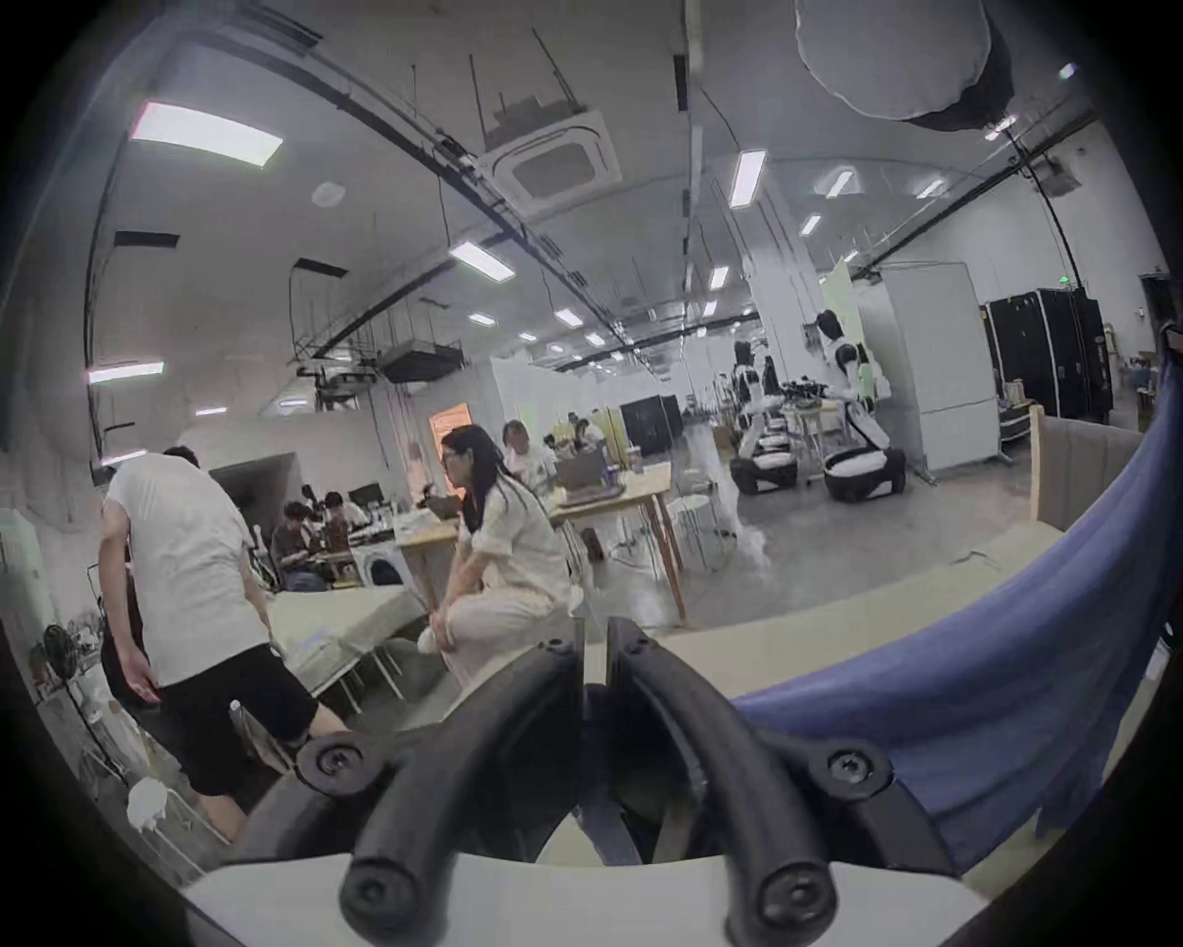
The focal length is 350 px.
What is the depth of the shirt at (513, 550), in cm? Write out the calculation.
Real span ≈ 28.9 cm
Edge pixels: (486, 567), (552, 527)
Apparent span = sqrt((552 - 486)^2 + (567 - 527)^2) = 77 px
Depth = focal length * real span / apparent span = 350 * 28.9 / 77 = 131.4 cm
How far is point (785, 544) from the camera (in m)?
2.15
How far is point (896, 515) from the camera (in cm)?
184.1
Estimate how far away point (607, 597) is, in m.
2.27
